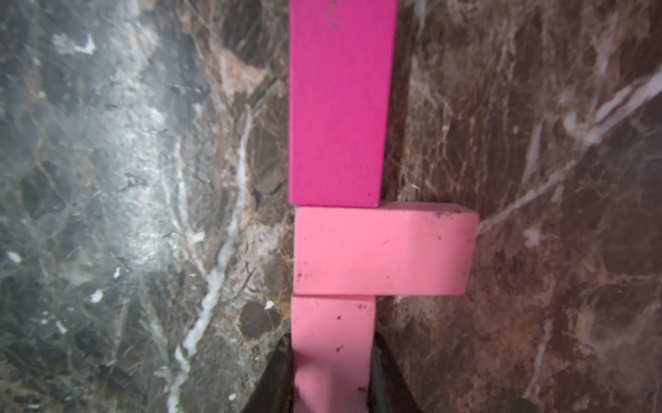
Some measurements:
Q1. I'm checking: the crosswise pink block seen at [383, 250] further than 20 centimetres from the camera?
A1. No

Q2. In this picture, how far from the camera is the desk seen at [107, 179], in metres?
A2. Somewhere near 0.080 metres.

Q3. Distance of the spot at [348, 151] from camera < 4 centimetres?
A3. No

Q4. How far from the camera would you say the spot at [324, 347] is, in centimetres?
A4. The camera is 8.2 centimetres from the spot at [324, 347].

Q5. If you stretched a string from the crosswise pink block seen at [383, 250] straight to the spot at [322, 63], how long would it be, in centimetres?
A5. ~5.4 centimetres

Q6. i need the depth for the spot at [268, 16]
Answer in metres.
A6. About 0.072 metres.

